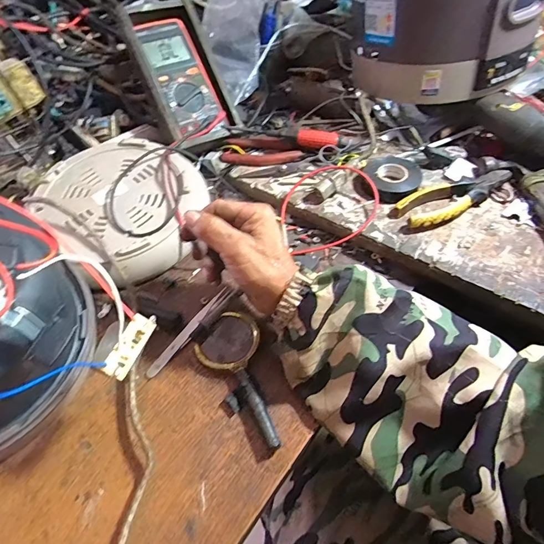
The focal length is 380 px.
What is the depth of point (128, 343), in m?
0.288
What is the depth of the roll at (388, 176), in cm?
48.2
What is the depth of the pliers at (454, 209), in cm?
46.3
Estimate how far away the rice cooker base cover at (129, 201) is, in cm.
47.1
